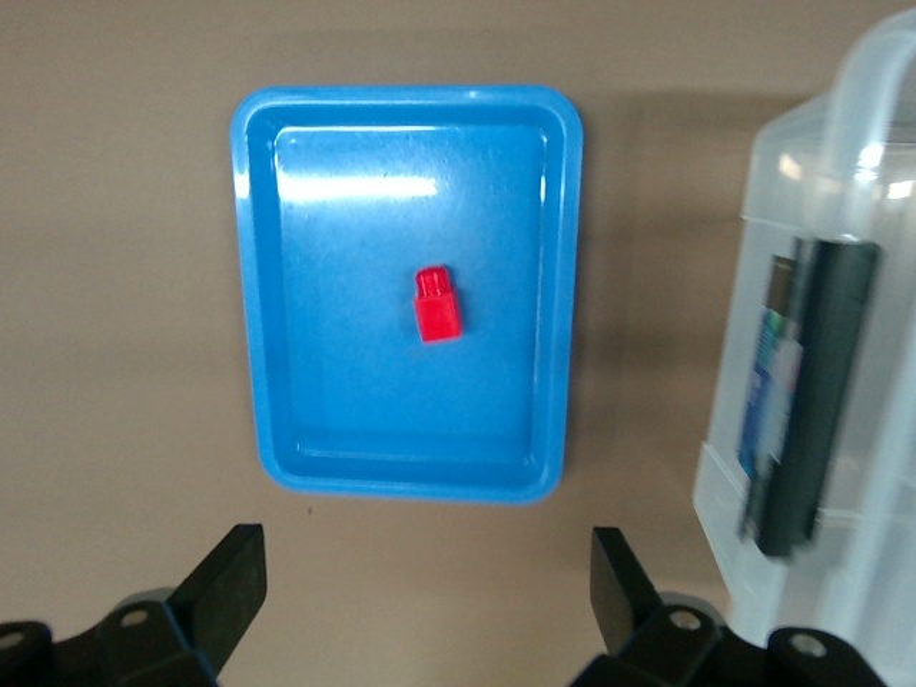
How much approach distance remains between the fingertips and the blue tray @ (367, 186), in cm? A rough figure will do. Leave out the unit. 30
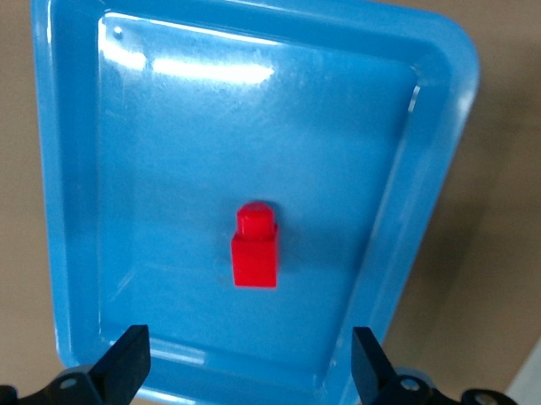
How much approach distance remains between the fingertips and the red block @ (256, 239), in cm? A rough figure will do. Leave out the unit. 8
